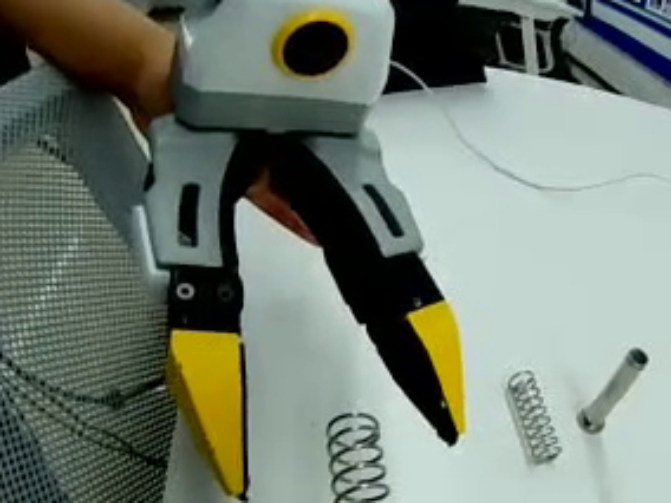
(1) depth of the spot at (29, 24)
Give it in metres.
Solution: 0.221
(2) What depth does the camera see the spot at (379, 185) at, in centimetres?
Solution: 19.6
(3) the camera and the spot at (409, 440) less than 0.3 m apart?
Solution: yes
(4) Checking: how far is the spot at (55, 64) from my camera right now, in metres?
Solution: 0.230
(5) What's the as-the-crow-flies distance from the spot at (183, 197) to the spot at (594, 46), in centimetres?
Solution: 462.3
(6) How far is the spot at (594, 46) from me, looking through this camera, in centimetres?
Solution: 372.3
